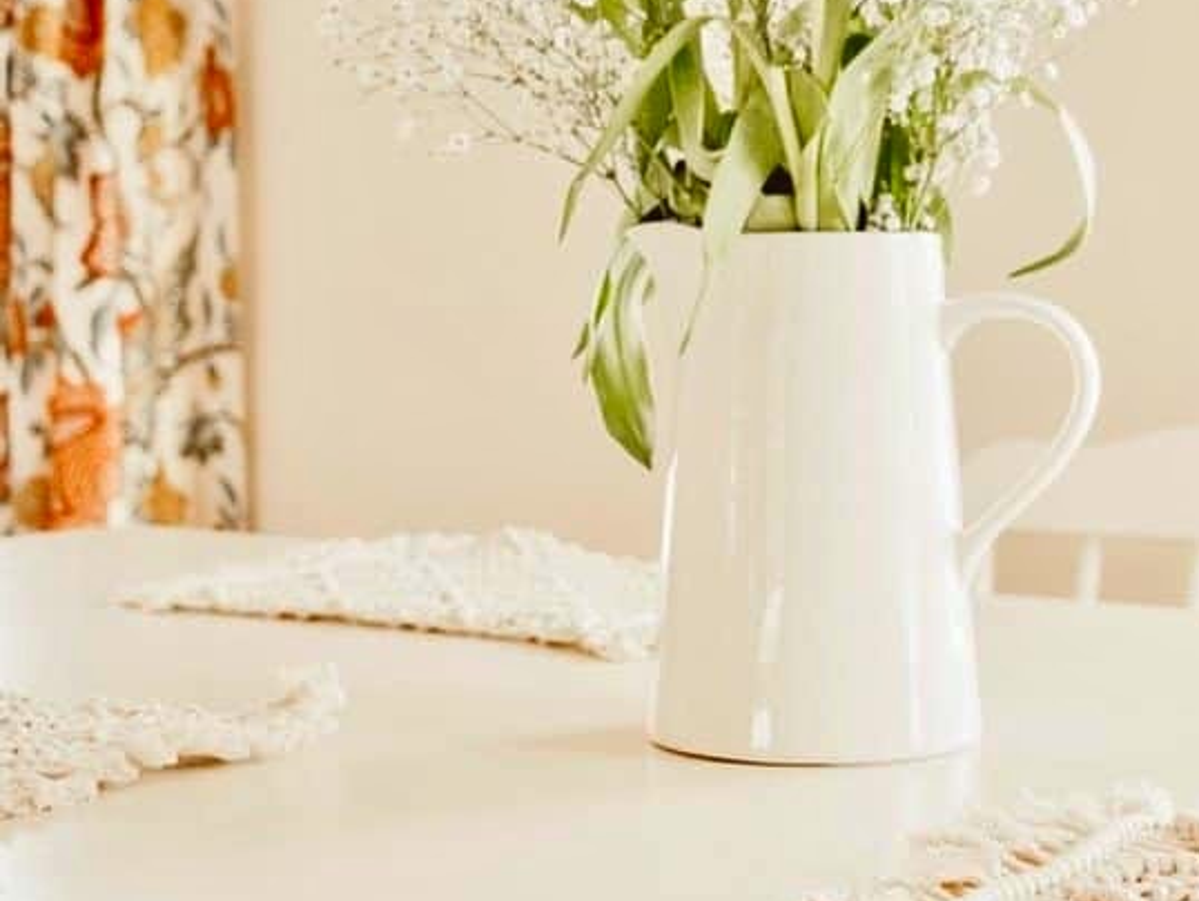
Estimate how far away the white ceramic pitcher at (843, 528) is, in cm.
99.7
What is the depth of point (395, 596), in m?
1.462
